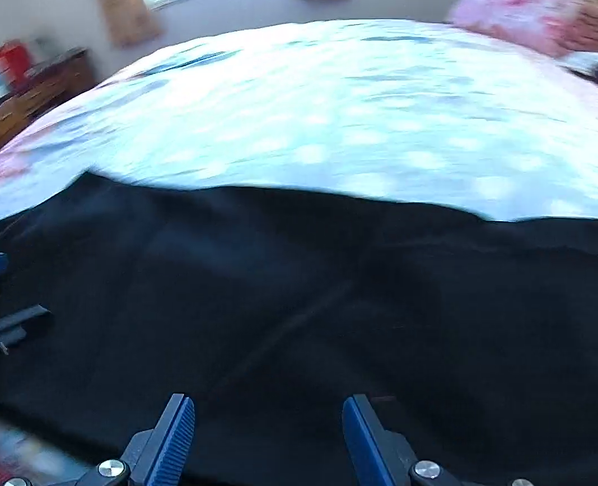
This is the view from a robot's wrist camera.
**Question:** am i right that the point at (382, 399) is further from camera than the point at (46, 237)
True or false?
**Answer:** false

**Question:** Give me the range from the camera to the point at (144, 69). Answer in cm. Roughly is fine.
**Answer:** approximately 90 centimetres

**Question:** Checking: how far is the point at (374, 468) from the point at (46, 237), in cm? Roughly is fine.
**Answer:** approximately 31 centimetres

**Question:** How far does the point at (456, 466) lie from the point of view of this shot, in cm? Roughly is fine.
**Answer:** approximately 10 centimetres

